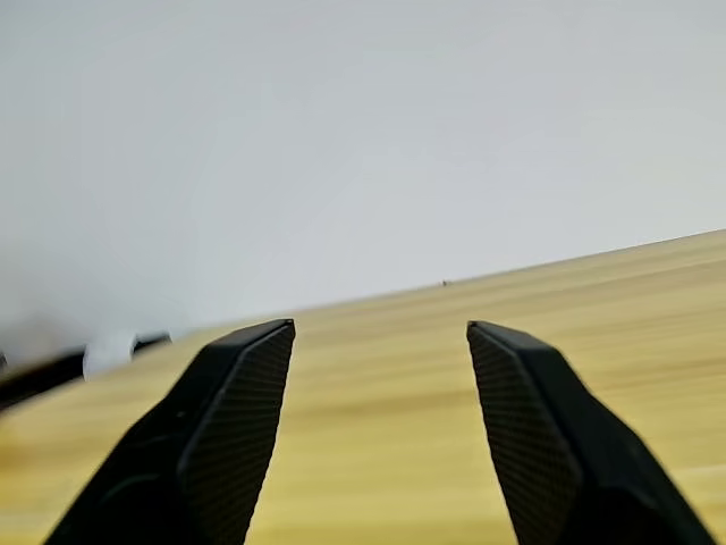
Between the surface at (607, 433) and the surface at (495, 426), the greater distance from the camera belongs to the surface at (495, 426).
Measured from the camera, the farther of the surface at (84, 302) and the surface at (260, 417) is the surface at (84, 302).
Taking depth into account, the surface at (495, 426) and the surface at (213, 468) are 6.2cm apart.
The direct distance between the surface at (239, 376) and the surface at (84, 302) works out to 114.8cm.
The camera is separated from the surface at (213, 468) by 5.9cm.
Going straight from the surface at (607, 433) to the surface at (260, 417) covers 6.8cm.
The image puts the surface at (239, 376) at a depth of 6.8cm.
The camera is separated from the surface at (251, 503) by 7.5cm.
